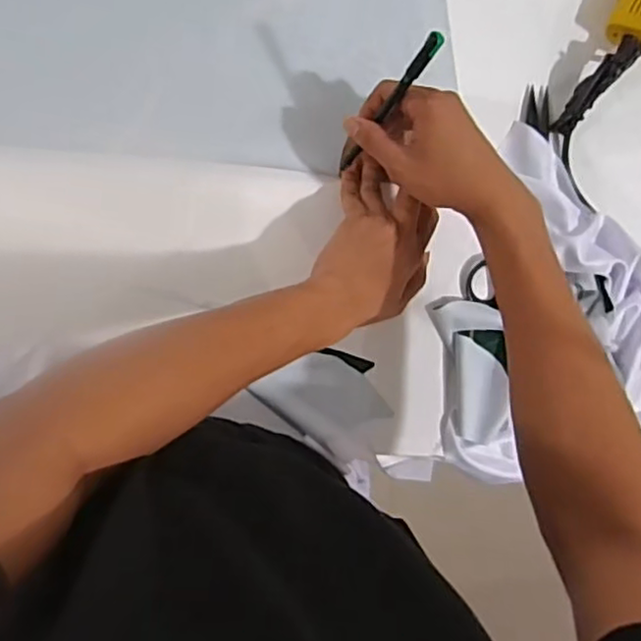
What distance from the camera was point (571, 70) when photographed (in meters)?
0.60

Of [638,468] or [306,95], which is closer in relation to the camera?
[638,468]

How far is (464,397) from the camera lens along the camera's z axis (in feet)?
1.95

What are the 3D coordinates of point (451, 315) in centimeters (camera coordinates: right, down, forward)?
(11.8, -0.6, 59.5)

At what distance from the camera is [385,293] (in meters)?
0.52

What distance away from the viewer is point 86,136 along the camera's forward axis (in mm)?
569

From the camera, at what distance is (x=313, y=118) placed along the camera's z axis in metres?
0.55

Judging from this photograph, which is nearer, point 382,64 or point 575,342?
point 575,342

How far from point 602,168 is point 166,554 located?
0.54 metres

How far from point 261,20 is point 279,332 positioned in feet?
0.95

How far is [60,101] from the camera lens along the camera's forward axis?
1.846 feet

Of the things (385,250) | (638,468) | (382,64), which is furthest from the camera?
(382,64)

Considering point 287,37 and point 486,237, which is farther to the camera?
point 287,37

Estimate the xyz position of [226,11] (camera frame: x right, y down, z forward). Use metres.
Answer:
(-0.083, -0.273, 0.539)

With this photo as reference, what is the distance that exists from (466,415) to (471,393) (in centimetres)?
2.1

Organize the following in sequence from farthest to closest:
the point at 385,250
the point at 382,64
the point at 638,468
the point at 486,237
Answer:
the point at 382,64
the point at 385,250
the point at 486,237
the point at 638,468

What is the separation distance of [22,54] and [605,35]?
1.779 ft

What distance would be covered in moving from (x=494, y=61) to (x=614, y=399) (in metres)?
0.34

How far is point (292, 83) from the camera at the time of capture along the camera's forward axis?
1.778 feet

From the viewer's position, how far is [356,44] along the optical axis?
556 millimetres

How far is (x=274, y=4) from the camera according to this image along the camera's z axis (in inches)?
20.86

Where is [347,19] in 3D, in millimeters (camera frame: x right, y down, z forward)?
(25, -268, 549)

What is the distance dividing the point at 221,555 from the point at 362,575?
6.3 centimetres
